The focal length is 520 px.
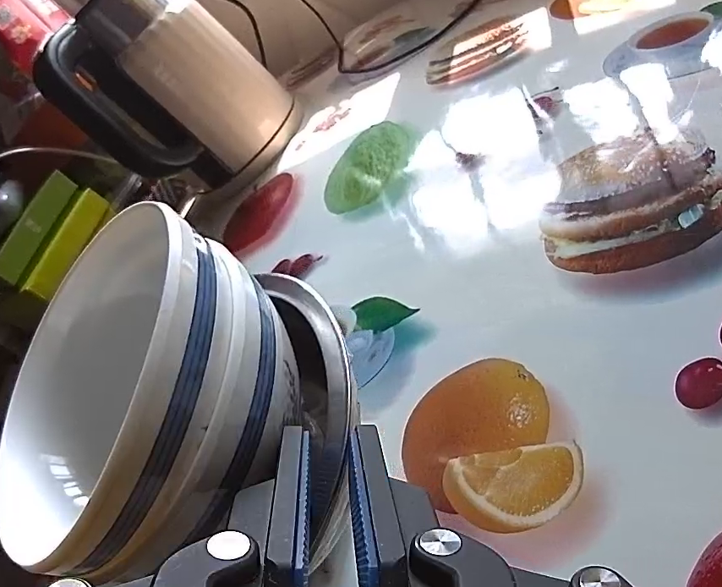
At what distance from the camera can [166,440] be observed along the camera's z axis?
0.10 metres

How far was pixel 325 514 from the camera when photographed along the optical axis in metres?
0.12

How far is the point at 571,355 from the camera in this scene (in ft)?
0.62

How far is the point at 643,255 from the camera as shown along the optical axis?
192mm

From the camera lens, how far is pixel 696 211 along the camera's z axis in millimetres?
184

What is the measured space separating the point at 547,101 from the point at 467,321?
0.494 feet

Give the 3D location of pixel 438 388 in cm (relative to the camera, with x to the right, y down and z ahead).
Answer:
(3.4, 4.1, 22.2)

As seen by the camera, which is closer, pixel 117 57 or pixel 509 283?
pixel 509 283

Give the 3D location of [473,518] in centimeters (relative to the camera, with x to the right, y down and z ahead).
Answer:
(4.3, 8.3, 17.7)

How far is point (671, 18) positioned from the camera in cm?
25.2

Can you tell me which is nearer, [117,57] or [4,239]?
[117,57]

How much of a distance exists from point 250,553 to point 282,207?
14.05 inches

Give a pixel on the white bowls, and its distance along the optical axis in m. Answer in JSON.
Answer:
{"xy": [140, 400], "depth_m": 0.091}

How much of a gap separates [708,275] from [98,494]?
0.21m

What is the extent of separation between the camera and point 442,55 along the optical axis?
1.310 feet

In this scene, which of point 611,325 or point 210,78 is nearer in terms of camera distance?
point 611,325

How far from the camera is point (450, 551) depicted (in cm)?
7.6

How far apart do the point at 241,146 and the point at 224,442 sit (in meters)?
0.41
